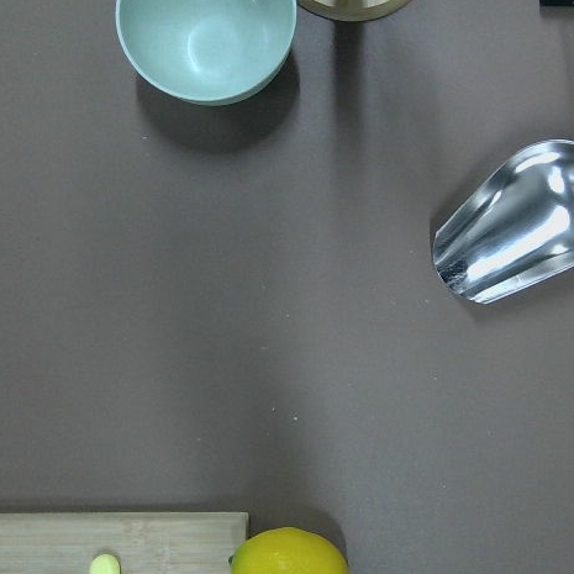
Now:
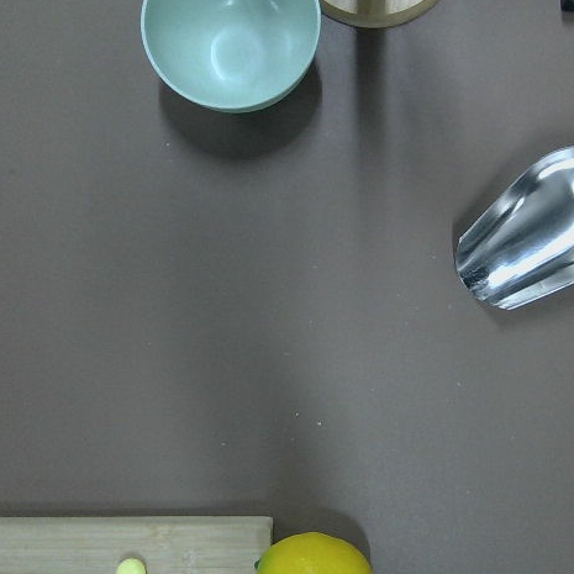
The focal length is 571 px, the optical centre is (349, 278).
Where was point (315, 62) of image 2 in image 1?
[292, 55]
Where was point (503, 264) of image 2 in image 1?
[480, 258]
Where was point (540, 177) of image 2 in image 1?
[516, 170]
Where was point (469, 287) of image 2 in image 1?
[446, 281]
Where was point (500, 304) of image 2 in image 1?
[477, 298]
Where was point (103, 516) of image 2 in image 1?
[77, 512]
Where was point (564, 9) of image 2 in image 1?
[543, 3]
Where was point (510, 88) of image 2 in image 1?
[488, 82]
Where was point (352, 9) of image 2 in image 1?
[330, 2]
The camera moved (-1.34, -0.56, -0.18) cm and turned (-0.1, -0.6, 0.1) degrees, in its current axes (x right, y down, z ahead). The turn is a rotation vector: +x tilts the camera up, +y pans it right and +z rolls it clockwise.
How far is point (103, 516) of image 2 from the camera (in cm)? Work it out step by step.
Match in image 1: (77, 512)
Lens distortion: small
With the camera's turn undone = (77, 512) rotated by (0.1, 0.6, -0.1) degrees = (85, 510)
Parallax in x = 85 - 103 = -18 px
Pixels from centre = 85 - 349 = -264 px
Depth = (focal length * move right - pixels from centre * move ahead) / parallax = (571 * (-1.34) - (-264) * (-0.18)) / (-18) = (-765.14 - 47.52) / (-18) = -812.66 / (-18) = 45.1 cm
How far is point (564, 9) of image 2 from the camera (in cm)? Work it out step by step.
Match in image 1: (543, 3)
Lens distortion: small
With the camera's turn undone = (543, 3) rotated by (0.1, 0.6, -0.1) degrees = (549, 0)
Parallax in x = 549 - 564 = -15 px
Pixels from centre = 549 - 349 = 200 px
Depth = (focal length * move right - pixels from centre * move ahead) / parallax = (571 * (-1.34) - 200 * (-0.18)) / (-15) = (-765.14 - (-36)) / (-15) = -729.14 / (-15) = 48.6 cm
